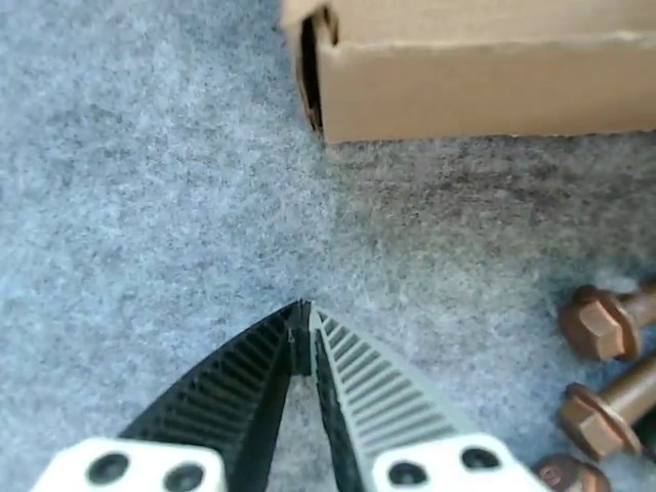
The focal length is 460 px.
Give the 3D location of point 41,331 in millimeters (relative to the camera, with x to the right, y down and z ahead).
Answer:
(-76, 23, 123)

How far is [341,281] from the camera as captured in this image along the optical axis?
12.3 cm

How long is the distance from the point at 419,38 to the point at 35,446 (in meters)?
0.14

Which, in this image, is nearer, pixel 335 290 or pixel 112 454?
pixel 112 454

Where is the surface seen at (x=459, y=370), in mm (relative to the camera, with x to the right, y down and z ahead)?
(35, 34, 124)

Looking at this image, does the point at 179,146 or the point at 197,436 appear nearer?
the point at 197,436

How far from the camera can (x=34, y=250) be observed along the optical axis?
0.405ft

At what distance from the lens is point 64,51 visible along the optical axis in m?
0.12

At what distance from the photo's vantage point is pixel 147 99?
12.4 cm

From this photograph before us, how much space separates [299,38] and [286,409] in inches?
3.74

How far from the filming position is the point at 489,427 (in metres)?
0.12

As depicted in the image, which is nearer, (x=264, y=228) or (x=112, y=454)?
(x=112, y=454)

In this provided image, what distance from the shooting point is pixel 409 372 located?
0.10 meters

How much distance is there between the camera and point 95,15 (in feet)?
0.41

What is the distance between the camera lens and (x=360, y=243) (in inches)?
4.83

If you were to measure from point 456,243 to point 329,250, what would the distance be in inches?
1.33

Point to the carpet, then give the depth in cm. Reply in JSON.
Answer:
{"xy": [155, 185], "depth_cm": 12.4}

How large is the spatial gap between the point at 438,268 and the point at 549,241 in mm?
30
